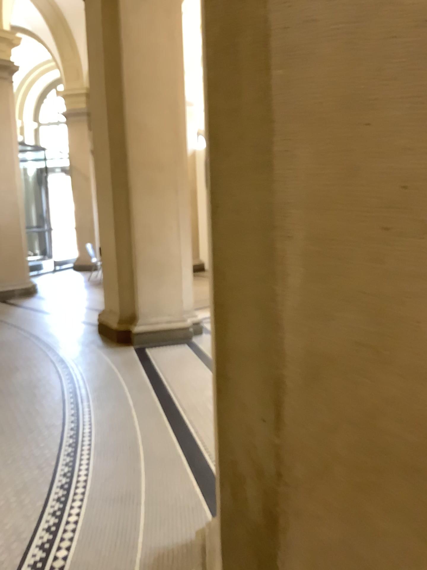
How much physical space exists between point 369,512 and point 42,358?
440cm

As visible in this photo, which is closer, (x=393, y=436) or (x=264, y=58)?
(x=393, y=436)

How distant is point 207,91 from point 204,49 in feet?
0.31

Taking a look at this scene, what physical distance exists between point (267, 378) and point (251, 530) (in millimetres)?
423

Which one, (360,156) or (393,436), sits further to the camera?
(393,436)

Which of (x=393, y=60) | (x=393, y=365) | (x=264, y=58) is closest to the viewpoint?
(x=393, y=60)

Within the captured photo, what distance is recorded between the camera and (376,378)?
940 mm

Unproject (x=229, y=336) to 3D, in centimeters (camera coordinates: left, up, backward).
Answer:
(-4, -13, -122)

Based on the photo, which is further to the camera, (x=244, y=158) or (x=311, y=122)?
(x=244, y=158)

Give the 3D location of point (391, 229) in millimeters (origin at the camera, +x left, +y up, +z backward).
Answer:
(-329, 100, -893)

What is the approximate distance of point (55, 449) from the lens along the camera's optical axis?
3.05 meters

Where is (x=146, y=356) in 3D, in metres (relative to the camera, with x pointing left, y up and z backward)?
(0.69, -0.74, -4.91)

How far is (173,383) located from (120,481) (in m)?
1.53

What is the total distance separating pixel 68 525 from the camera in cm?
231

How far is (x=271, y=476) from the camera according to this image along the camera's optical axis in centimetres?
123

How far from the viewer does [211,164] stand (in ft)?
4.02

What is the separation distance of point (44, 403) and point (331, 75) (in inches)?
140

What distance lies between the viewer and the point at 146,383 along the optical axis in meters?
4.18

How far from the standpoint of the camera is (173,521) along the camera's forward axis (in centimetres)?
231

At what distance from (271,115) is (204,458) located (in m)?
2.28

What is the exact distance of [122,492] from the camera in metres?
2.56

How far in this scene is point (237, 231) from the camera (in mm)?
1165

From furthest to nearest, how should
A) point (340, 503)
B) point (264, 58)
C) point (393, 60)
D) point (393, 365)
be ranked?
point (264, 58) > point (340, 503) > point (393, 365) > point (393, 60)
